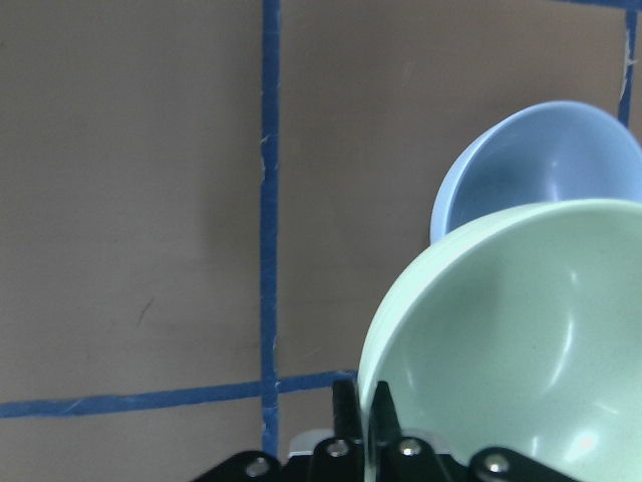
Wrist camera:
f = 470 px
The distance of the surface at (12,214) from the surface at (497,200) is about 0.27 m.
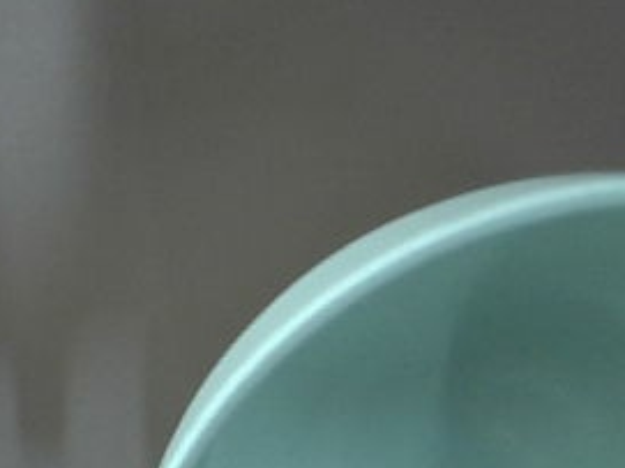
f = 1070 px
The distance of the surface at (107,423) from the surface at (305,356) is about 0.04 m.
